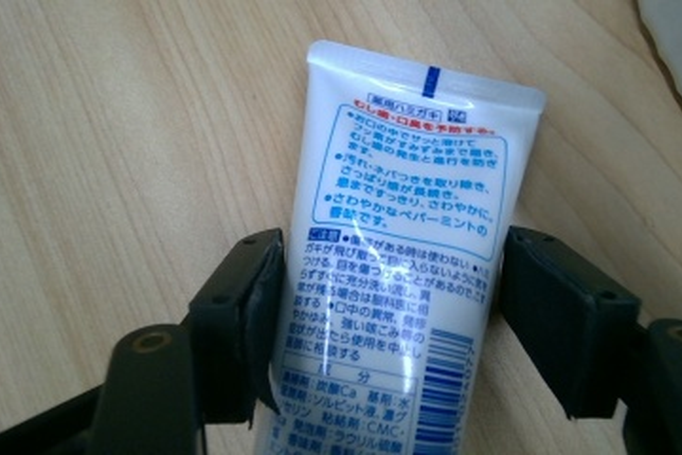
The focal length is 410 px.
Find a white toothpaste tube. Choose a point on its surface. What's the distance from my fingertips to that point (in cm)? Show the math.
Where the fingertips would meet: at (393, 251), depth ~ 11.2 cm
White toothpaste tube: at (419, 129), depth ~ 10.0 cm
Forward = object depth - fingertip depth = 10.0 - 11.2 = -1.2 cm
Right of the fingertips ~ 0.5 cm
Down from the fingertips ~ -3.0 cm
Straight-line distance = sqrt(forward**2 + right**2 + down**2) = sqrt((-1.2)**2 + 0.5**2 + (-3.0)**2) = 3.3 cm
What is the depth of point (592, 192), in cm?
11.1
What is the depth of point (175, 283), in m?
0.108
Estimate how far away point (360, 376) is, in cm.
8.1
